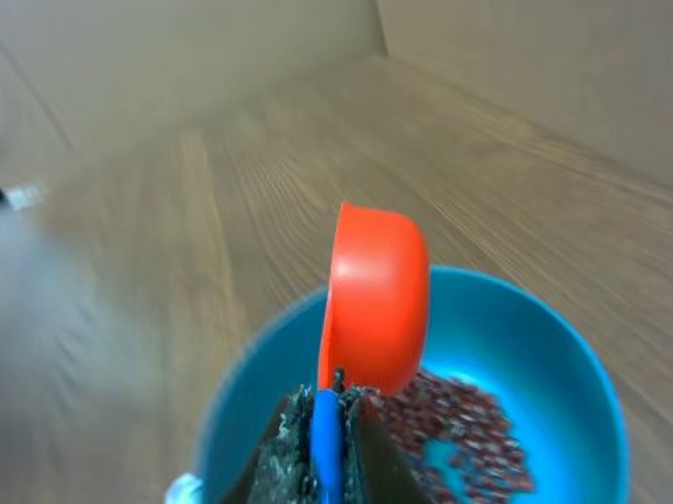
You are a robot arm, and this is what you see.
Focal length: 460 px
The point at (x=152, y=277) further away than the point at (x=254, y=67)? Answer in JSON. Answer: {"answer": false}
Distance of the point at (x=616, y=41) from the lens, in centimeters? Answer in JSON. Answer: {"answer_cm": 36.0}
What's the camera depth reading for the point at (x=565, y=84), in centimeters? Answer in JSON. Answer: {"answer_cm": 43.6}
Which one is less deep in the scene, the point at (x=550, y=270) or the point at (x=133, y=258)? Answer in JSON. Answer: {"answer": "point at (x=550, y=270)"}
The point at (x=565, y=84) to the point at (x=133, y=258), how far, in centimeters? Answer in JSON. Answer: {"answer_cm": 51.1}
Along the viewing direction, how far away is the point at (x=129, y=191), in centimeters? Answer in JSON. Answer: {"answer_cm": 72.5}
